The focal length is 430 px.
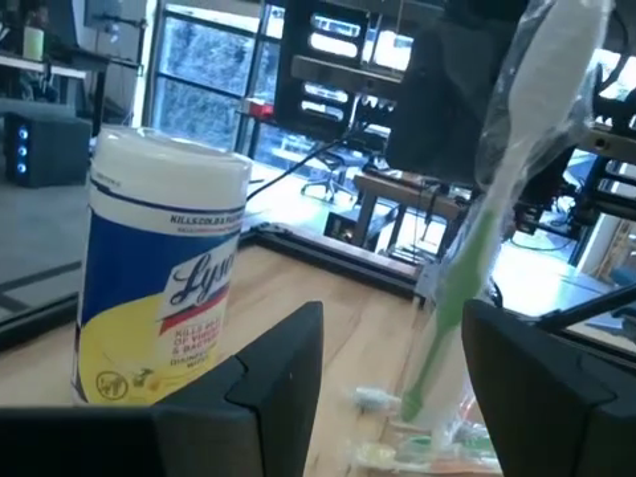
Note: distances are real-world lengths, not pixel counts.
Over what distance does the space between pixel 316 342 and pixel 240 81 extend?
17.719 ft

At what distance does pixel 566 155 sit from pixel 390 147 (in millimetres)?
70

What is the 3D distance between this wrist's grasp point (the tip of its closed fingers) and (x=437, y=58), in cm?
10.3

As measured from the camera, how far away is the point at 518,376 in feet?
0.244

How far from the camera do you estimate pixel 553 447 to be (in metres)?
0.064

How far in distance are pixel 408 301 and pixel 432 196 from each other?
1318 millimetres

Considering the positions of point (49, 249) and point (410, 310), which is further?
point (49, 249)

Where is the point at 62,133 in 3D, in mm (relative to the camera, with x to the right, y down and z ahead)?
(-1923, -799, 3433)

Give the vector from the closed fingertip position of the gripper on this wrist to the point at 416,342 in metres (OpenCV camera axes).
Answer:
(0.115, 0.122, 0.468)

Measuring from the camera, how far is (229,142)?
5.290 metres

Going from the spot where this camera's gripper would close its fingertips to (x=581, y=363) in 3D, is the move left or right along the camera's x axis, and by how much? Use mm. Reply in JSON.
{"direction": "right", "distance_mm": 23}

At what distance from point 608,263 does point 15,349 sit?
13.723 ft

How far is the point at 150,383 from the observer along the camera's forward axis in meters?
0.327

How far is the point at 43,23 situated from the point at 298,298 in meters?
4.065

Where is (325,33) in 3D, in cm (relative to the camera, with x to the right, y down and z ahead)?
(0.3, -8.9, 18.7)

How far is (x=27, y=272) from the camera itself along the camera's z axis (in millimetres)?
2274

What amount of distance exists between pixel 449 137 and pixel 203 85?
5490mm

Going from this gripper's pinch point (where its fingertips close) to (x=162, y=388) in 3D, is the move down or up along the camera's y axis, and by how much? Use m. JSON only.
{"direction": "down", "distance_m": 0.093}

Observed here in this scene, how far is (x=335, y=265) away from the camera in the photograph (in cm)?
75.5

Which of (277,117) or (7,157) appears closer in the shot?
(277,117)

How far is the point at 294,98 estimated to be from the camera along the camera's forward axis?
200 mm

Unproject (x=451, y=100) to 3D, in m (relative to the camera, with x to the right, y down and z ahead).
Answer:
(0.050, -0.052, 0.158)

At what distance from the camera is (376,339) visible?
0.555 meters

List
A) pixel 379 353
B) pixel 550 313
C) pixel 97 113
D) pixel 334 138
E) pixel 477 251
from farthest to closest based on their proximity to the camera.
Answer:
pixel 97 113, pixel 550 313, pixel 379 353, pixel 334 138, pixel 477 251

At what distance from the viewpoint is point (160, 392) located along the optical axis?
0.333 meters

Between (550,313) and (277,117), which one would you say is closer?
(277,117)

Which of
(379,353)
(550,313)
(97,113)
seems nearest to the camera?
(379,353)
